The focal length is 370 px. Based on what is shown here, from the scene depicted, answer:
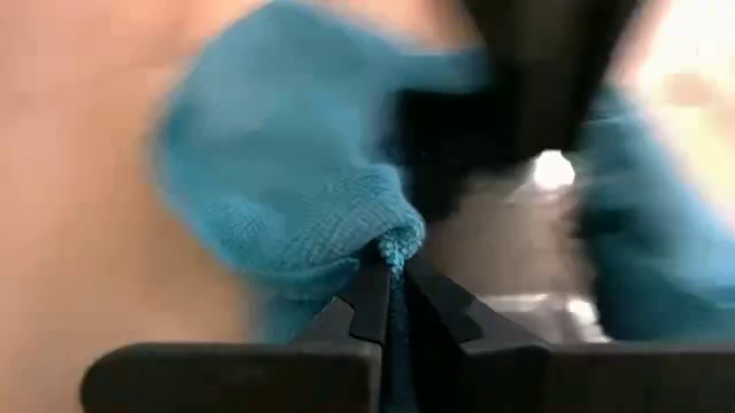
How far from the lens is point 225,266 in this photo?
108 mm

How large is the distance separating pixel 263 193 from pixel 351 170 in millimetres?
28

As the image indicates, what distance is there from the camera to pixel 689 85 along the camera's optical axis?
0.179 metres

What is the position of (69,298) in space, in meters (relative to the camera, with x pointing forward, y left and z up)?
(0.096, 0.076, -0.024)

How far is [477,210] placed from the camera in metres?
0.135

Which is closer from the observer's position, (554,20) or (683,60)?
(554,20)

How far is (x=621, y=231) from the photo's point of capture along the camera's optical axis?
13.1cm

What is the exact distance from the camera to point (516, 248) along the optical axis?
0.429ft

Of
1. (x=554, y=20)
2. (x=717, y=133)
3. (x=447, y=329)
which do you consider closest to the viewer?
(x=447, y=329)

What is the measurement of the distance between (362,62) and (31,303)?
124 mm

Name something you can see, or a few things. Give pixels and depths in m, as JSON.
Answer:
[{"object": "cloth", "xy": [276, 196], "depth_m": 0.115}]

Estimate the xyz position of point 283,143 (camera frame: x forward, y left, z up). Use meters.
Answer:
(0.124, 0.027, 0.021)

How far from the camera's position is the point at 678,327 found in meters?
0.110

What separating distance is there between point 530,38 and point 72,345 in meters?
0.156

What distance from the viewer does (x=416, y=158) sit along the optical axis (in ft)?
0.445

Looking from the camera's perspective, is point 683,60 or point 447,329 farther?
point 683,60

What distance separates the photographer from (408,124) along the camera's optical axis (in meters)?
0.137

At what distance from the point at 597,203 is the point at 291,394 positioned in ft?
0.457
